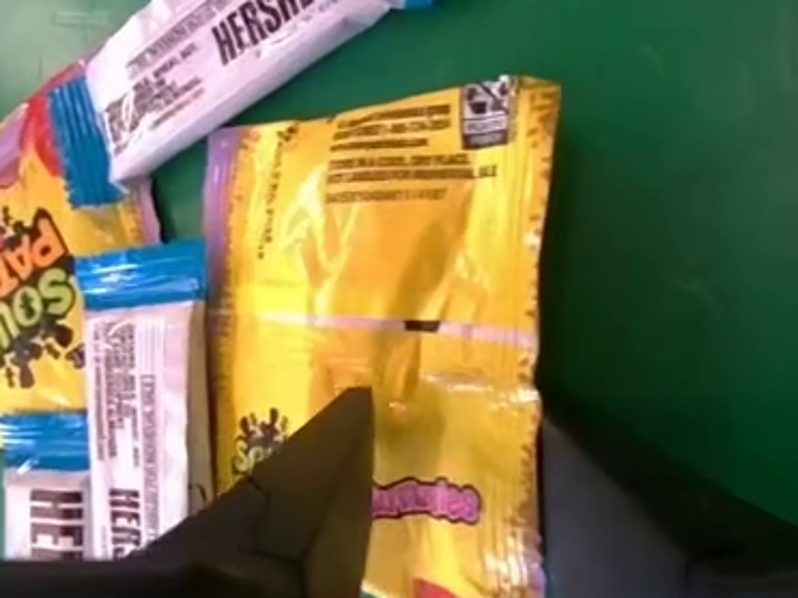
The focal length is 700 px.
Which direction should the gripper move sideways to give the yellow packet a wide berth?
right
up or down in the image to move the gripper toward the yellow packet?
up
